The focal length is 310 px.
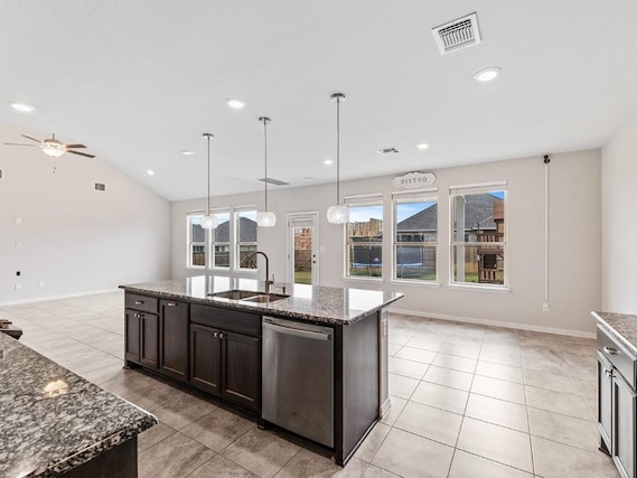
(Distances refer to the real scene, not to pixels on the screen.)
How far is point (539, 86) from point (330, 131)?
2139mm

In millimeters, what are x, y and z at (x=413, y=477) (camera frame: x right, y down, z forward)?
(568, 1419, 1825)

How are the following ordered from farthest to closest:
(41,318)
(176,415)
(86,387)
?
(41,318) → (176,415) → (86,387)

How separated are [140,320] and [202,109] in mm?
2321

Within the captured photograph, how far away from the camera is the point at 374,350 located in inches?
92.4

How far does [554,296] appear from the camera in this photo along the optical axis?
14.5ft

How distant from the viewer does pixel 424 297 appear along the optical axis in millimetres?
5491

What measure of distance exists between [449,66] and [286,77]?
4.36ft

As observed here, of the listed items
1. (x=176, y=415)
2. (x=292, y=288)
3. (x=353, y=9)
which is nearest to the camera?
(x=353, y=9)

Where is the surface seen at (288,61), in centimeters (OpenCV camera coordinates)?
(-23, -139, 242)

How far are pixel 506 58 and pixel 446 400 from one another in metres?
2.80

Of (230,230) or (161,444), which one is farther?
(230,230)

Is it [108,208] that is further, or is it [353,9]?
[108,208]

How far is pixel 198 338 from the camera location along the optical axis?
266 centimetres

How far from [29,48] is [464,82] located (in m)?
3.52

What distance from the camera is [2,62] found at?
2755mm

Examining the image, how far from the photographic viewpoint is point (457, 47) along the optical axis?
2.13 metres

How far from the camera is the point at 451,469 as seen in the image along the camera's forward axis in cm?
188

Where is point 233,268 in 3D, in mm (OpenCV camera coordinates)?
(-2334, 800, 8551)

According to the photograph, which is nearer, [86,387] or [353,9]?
[86,387]

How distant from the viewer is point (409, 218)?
5.78 m

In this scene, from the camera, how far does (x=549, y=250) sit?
4462 mm

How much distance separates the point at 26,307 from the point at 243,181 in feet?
16.5
